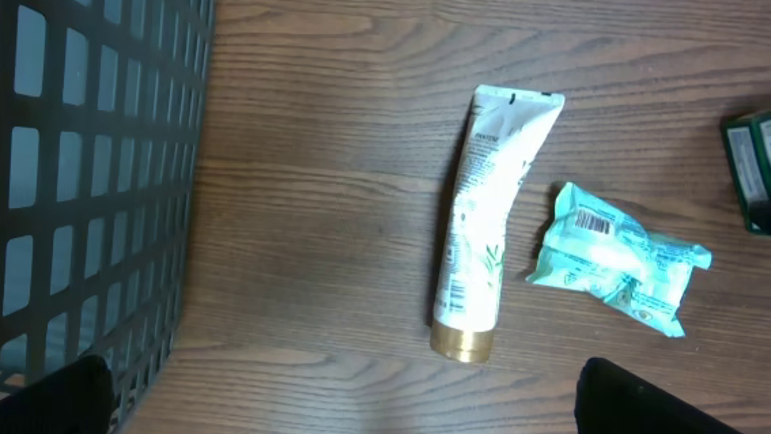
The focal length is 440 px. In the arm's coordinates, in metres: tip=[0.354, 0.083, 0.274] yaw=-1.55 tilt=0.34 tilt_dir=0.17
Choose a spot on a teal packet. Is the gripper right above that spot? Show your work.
Teal packet: at (612, 260)
Going straight down, the gripper lands at: (354, 227)
Error right in the picture ≈ 0.191 m
Error up in the picture ≈ -0.016 m
Picture right, in the arm's axes = (cos(yaw), sin(yaw)) = (cos(-1.55), sin(-1.55)) = (0.021, -1.000)
Picture up, in the arm's axes = (-sin(yaw), cos(yaw)) = (1.000, 0.021)
Move = error right × picture right + error up × picture up = 0.191 × (0.021, -1.000) + (-0.016) × (1.000, 0.021) = (-0.012, -0.191) m
Target = tip + move = (0.354, 0.083) + (-0.012, -0.191) = (0.342, -0.108) m
Length of the move = √((-0.012)² + (-0.191)²) = 0.191 m
Lined up (within 0.02 m)? 0.191 ≥ 0.02, so no
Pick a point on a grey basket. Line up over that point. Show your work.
Grey basket: at (50, 121)
Going straight down, the gripper lands at: (354, 227)
Error right in the picture ≈ -0.102 m
Error up in the picture ≈ 0.061 m
Picture right, in the arm's axes = (cos(yaw), sin(yaw)) = (cos(-1.55), sin(-1.55)) = (0.021, -1.000)
Picture up, in the arm's axes = (-sin(yaw), cos(yaw)) = (1.000, 0.021)
Move = error right × picture right + error up × picture up = -0.102 × (0.021, -1.000) + 0.061 × (1.000, 0.021) = (0.059, 0.103) m
Target = tip + move = (0.354, 0.083) + (0.059, 0.103) = (0.413, 0.186) m
Length of the move = √(0.059² + 0.103²) = 0.119 m
Already lined up (within 0.02 m)? 0.119 ≥ 0.02, so no
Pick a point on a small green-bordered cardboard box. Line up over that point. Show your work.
Small green-bordered cardboard box: at (745, 129)
Going straight down, the gripper lands at: (354, 227)
Error right in the picture ≈ 0.289 m
Error up in the picture ≈ 0.081 m
Picture right, in the arm's axes = (cos(yaw), sin(yaw)) = (cos(-1.55), sin(-1.55)) = (0.021, -1.000)
Picture up, in the arm's axes = (-sin(yaw), cos(yaw)) = (1.000, 0.021)
Move = error right × picture right + error up × picture up = 0.289 × (0.021, -1.000) + 0.081 × (1.000, 0.021) = (0.087, -0.287) m
Target = tip + move = (0.354, 0.083) + (0.087, -0.287) = (0.441, -0.204) m
Length of the move = √(0.087² + (-0.287)²) = 0.300 m
Already lined up (within 0.02 m)? 0.300 ≥ 0.02, so no
